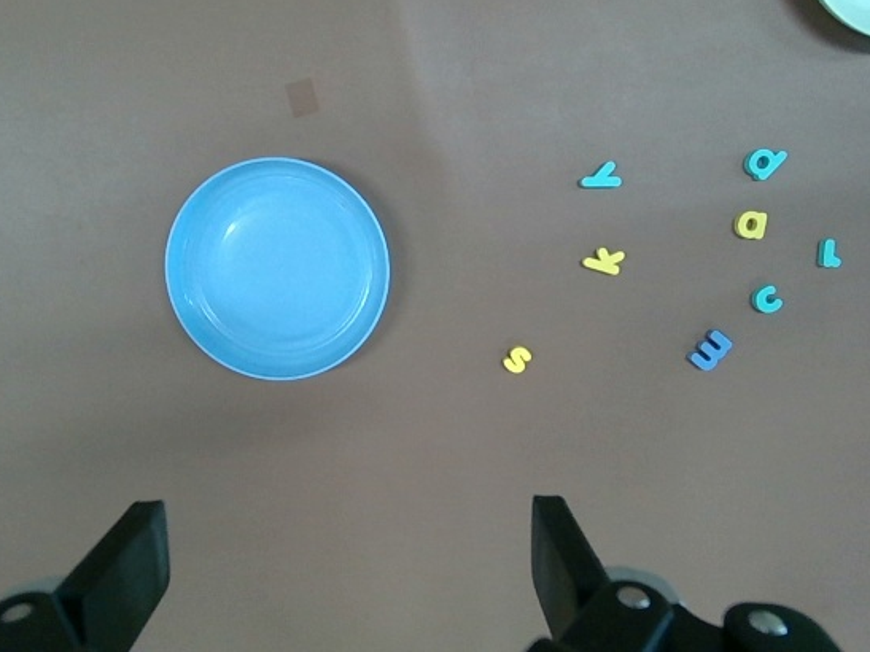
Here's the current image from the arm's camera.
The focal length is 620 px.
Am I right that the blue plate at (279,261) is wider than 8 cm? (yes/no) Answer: Yes
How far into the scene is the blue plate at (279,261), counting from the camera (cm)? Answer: 55.9 cm
